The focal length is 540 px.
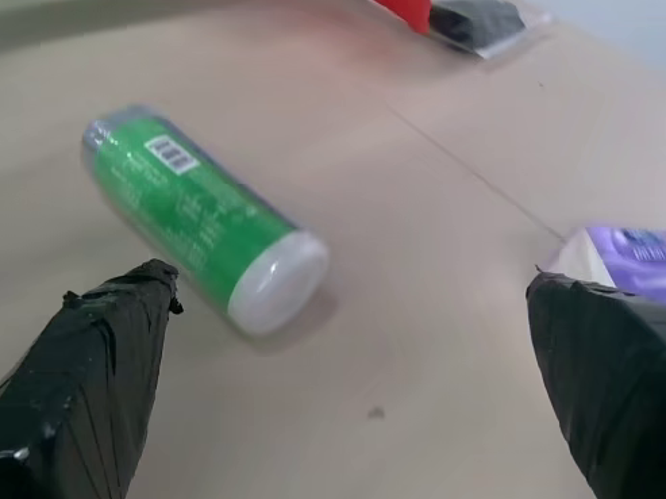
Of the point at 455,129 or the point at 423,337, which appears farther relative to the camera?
the point at 455,129

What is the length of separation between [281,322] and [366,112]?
0.217 meters

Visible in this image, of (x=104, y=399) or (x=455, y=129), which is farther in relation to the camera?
(x=455, y=129)

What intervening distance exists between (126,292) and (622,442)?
0.075m

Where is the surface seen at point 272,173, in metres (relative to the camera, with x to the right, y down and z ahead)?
(-0.038, -0.047, 0.329)

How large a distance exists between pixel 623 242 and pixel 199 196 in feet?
0.672

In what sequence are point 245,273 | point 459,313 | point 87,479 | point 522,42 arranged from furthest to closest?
point 522,42 → point 459,313 → point 245,273 → point 87,479

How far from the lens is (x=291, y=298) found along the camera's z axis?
241 mm

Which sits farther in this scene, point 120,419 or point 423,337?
point 423,337

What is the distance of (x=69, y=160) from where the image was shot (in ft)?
0.992

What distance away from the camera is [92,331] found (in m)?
0.068

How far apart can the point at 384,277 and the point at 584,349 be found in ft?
0.660

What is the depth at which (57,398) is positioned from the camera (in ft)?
0.188

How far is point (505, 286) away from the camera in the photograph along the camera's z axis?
30.4cm

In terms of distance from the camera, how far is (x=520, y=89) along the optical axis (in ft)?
1.584

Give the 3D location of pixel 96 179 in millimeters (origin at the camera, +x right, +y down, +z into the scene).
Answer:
(-126, -38, 274)

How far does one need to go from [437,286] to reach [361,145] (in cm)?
13.0

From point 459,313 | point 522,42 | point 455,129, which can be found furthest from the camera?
point 522,42

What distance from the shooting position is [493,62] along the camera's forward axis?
50.9cm

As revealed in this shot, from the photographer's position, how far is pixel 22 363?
0.064m

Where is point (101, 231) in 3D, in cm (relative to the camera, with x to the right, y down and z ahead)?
(-12.0, -0.9, 26.9)

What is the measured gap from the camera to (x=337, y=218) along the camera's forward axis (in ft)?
1.026

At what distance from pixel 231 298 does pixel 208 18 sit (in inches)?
13.06
